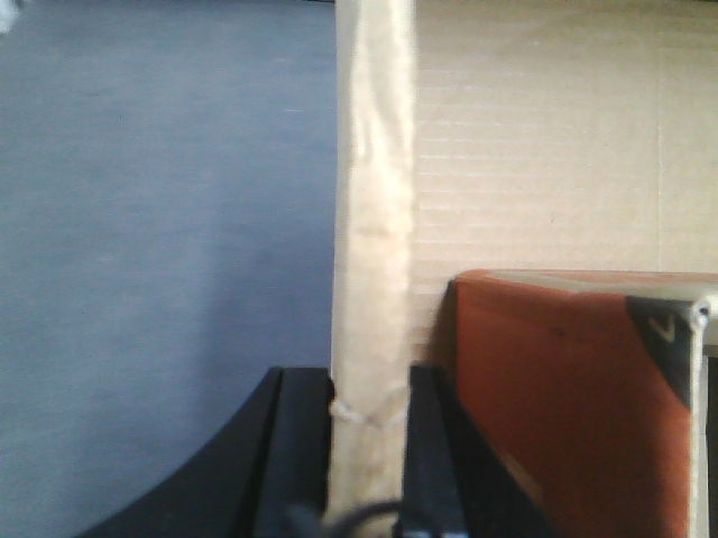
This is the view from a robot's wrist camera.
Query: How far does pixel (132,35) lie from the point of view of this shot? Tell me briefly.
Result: The depth is 0.731 metres.
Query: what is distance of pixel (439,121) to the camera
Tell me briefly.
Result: Looks like 0.263 metres.
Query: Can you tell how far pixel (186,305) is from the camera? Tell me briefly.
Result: 0.524 metres from the camera.
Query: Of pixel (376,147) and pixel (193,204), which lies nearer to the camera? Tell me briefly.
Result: Pixel (376,147) is nearer the lens.
